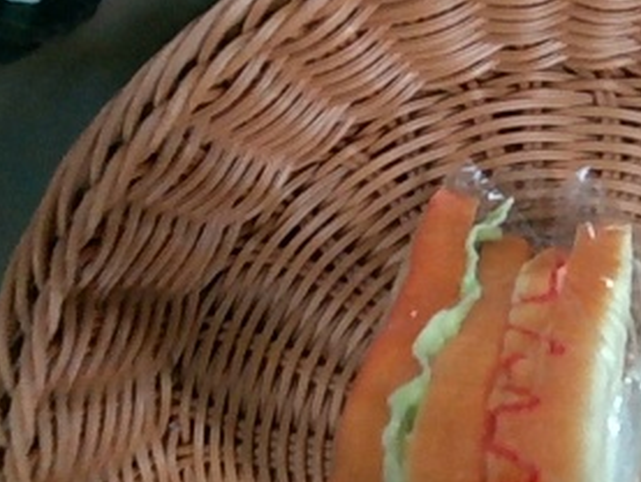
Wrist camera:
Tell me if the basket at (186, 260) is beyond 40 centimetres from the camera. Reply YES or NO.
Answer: NO
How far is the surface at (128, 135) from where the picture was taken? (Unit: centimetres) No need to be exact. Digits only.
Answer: 21
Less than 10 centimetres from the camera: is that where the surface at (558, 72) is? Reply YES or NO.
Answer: NO
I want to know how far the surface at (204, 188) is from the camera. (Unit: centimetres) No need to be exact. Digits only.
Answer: 23
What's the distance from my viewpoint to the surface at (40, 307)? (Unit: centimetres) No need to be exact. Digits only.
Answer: 21
